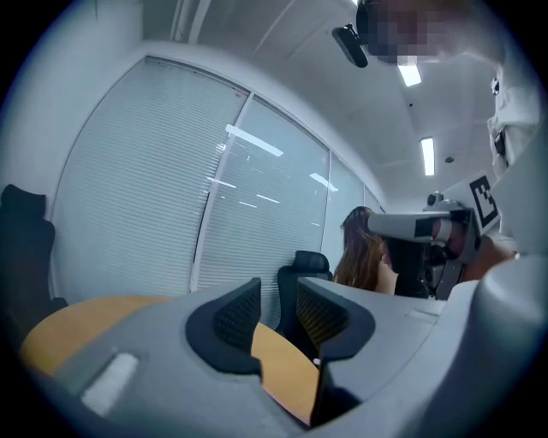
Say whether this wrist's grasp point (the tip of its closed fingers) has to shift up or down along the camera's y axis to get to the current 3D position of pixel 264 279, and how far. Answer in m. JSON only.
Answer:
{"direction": "down", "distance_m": 0.430}

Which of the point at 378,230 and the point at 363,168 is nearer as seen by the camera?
the point at 378,230

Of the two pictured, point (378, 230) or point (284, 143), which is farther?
point (284, 143)

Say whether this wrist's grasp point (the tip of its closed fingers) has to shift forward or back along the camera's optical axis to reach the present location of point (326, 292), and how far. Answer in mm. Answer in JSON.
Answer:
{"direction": "back", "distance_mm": 42}

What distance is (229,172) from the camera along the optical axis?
81.8 centimetres

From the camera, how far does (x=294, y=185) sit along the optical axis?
1.14 meters

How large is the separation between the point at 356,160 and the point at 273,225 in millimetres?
2068

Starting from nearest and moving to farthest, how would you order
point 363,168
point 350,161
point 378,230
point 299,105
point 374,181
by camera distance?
1. point 378,230
2. point 299,105
3. point 350,161
4. point 363,168
5. point 374,181

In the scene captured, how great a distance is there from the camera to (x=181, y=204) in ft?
2.12

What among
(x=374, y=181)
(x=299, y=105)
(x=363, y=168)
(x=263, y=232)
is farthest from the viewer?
(x=374, y=181)

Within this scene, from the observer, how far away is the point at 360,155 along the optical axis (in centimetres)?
212.7

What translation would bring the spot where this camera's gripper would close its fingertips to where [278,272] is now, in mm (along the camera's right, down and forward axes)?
(16, 387, 848)

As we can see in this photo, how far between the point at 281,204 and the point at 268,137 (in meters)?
0.58

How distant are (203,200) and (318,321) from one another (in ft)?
2.68

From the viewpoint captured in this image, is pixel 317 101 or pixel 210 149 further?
pixel 317 101

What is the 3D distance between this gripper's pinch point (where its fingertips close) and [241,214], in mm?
785

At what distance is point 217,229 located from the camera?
76.2 cm

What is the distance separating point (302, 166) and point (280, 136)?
1.159 ft

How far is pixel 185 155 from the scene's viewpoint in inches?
25.86

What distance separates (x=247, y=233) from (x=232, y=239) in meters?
0.12

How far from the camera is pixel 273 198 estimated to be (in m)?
1.00

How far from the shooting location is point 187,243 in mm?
657

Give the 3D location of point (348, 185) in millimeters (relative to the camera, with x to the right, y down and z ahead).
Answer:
(1082, -458, 1735)

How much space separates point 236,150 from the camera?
2.775 ft

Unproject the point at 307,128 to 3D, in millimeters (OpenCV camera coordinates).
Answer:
(358, -973, 1254)

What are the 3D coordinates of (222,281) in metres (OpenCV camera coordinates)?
(-0.349, 0.431, 0.757)

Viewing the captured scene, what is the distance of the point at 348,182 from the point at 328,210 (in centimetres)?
73.4
